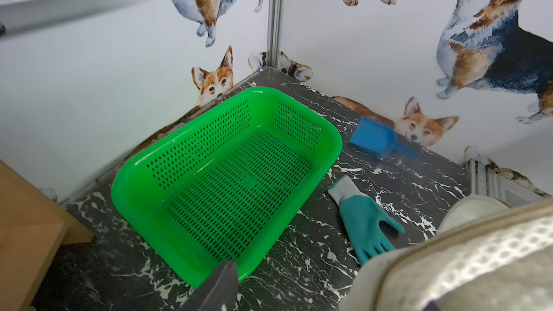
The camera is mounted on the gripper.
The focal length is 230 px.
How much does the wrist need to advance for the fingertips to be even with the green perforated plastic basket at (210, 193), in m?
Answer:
Roughly 0.303 m.
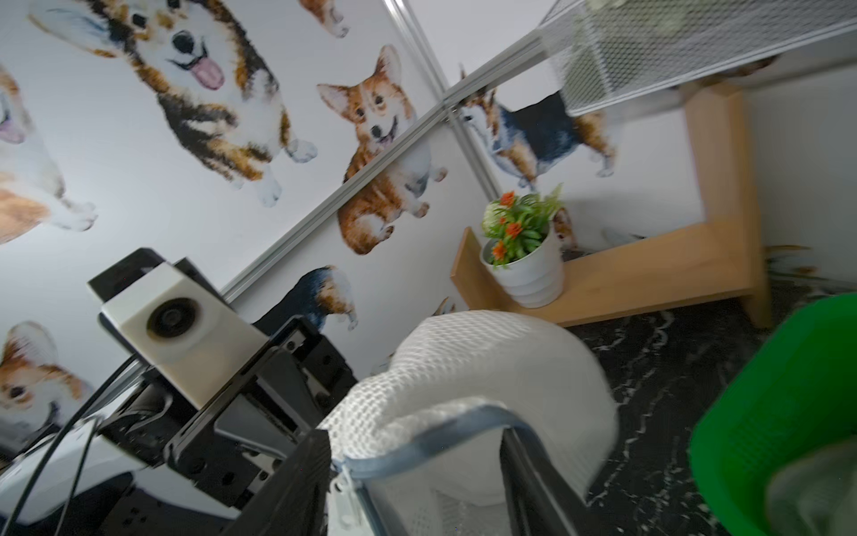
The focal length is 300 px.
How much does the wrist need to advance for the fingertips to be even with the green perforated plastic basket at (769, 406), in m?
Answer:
Roughly 0.142 m.
